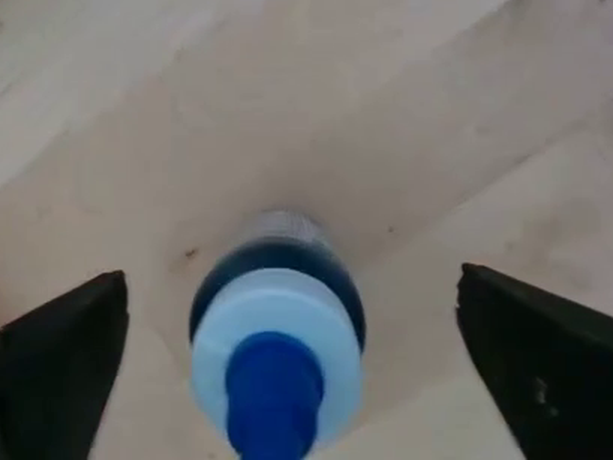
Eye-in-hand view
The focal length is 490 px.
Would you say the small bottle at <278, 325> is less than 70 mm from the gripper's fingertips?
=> yes
